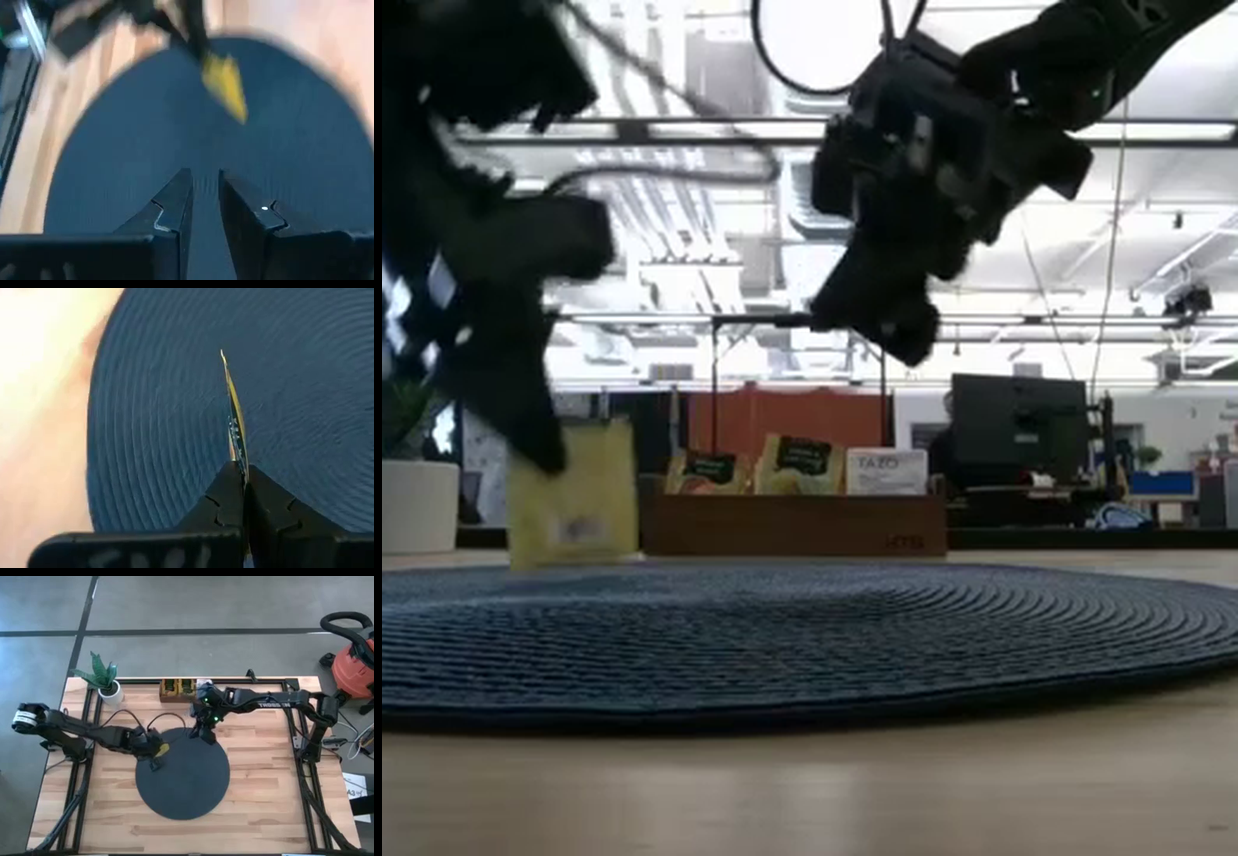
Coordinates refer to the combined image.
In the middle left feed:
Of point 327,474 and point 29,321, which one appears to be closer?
point 327,474

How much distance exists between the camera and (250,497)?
8.3cm

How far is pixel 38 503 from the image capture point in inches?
6.38

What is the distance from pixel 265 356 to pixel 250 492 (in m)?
0.114

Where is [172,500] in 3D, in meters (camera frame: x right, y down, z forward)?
(-0.008, 0.042, 0.158)

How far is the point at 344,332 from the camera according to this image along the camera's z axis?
171 mm

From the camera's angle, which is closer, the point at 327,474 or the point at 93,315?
the point at 327,474

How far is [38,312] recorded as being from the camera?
18.1cm

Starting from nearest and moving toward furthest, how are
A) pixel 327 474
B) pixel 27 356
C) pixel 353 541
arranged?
1. pixel 353 541
2. pixel 327 474
3. pixel 27 356

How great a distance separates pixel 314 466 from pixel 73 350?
16.5cm

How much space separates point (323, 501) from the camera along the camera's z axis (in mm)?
154

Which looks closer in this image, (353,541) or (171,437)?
(353,541)

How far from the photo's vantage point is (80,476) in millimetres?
164

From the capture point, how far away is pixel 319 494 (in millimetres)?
155

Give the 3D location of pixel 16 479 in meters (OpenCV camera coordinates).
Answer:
(-0.095, 0.029, 0.165)

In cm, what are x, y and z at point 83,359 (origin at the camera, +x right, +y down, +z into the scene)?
(-6.3, -4.2, 17.5)

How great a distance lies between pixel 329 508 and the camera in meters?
0.154

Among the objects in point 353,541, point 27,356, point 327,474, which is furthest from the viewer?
point 27,356

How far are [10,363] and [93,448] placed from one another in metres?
0.073

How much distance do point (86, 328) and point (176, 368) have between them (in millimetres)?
63

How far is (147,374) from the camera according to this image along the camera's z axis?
0.559 feet

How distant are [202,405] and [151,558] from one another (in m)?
0.133

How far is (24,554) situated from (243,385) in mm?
156
